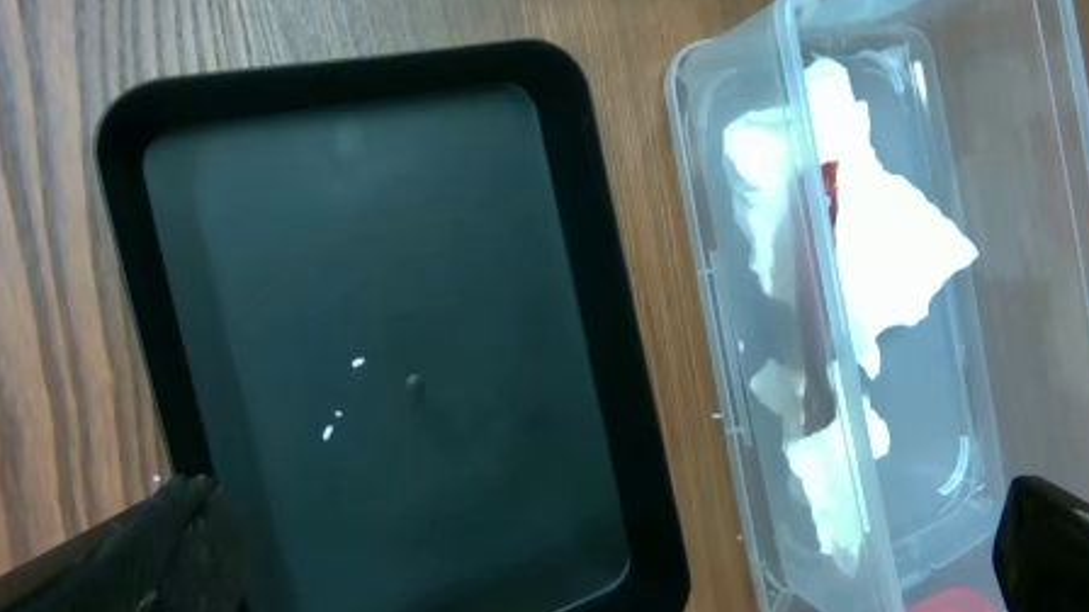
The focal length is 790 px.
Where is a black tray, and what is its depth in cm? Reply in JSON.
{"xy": [358, 202], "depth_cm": 33.9}
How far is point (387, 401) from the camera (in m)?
0.341
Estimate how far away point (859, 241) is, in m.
0.433
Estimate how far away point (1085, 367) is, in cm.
42.4
